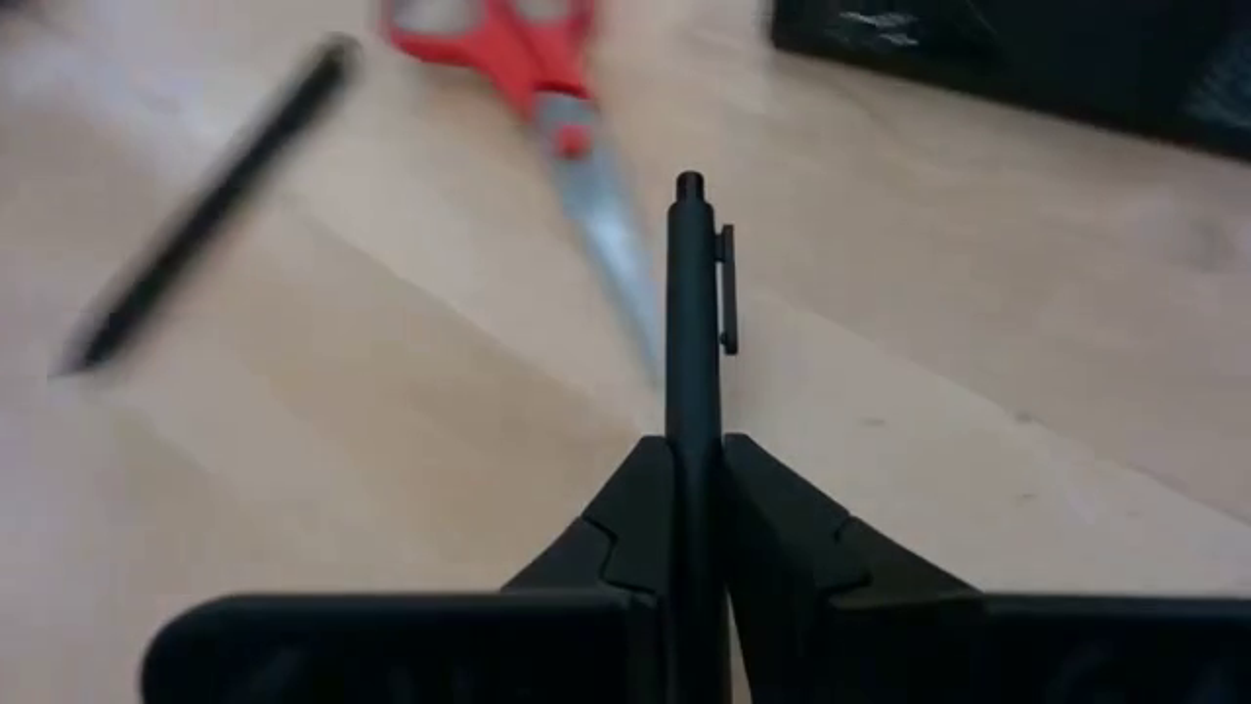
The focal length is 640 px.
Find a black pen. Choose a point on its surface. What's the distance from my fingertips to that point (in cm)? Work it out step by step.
Where the fingertips would meet: pixel (689, 464), depth ≈ 10.9 cm
Black pen: pixel (114, 329), depth ≈ 20.0 cm
Forward = object depth − fingertip depth = 20.0 − 10.9 = 9.1 cm
Right of the fingertips ≈ -17.4 cm
Down from the fingertips ≈ -2.7 cm
Total distance = √(forward² + right² + down²) = √(9.1² + (-17.4)² + (-2.7)²) = 19.8 cm
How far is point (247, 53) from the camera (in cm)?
26.2
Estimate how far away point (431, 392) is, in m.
0.164
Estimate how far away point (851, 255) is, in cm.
15.3
